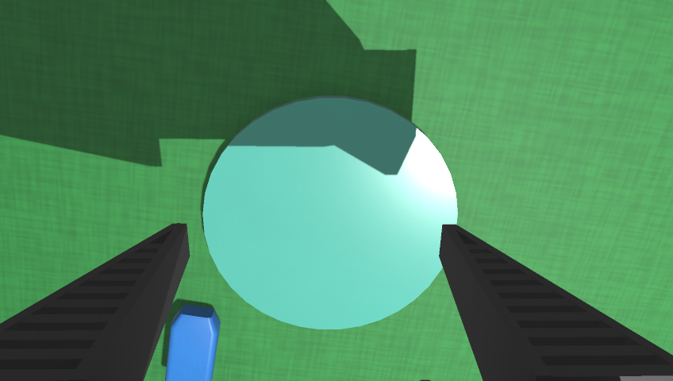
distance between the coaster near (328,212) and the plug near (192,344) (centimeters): 7.6
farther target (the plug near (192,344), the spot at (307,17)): plug near (192,344)
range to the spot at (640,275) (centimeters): 21.6
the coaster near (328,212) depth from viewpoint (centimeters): 19.6
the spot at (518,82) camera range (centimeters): 18.5
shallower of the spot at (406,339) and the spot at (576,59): spot at (576,59)
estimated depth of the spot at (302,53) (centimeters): 17.9
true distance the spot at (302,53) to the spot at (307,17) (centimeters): 1.2
